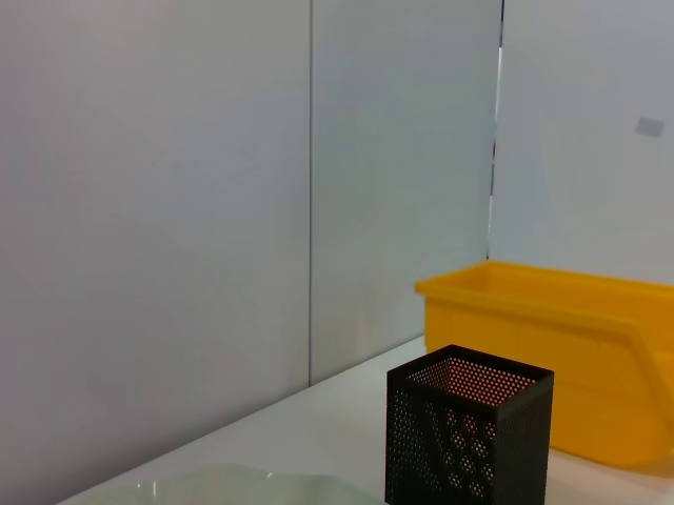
distance camera to the yellow trash can at (x=548, y=352) - 489 mm
point-to-point distance the yellow trash can at (x=548, y=352)–point (x=582, y=451) - 80 mm
lens-to-point (x=269, y=258) distance - 574 mm
point (x=660, y=258) depth - 807 mm
